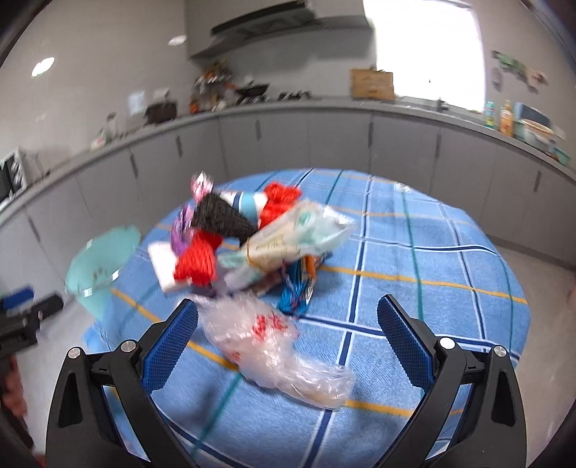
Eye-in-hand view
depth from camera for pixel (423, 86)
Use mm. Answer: 1223 mm
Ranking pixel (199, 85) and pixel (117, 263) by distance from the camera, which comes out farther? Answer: pixel (199, 85)
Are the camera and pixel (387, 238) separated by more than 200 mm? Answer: yes
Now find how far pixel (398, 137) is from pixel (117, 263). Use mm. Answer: 1457 mm
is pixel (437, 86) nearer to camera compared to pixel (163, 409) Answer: no
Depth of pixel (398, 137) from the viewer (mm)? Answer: 1116 mm
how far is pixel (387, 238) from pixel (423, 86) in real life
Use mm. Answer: 1800 mm
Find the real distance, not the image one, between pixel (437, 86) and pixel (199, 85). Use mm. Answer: 2230 mm
